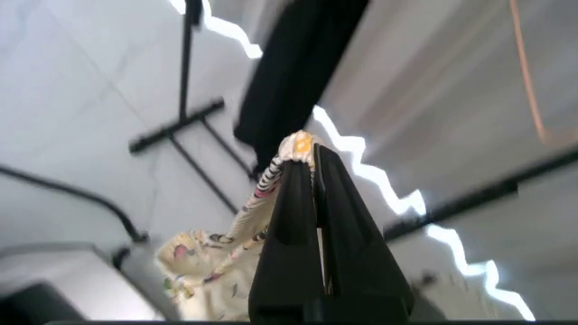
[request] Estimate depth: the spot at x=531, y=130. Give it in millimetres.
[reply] 721 mm
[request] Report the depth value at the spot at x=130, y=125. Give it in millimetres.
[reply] 1043 mm
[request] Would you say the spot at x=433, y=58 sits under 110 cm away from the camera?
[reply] yes
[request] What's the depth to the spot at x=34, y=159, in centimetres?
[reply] 89.1 cm
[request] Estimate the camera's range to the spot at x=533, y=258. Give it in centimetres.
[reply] 87.9 cm
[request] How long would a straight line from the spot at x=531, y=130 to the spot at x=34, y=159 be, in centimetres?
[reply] 139.2 cm
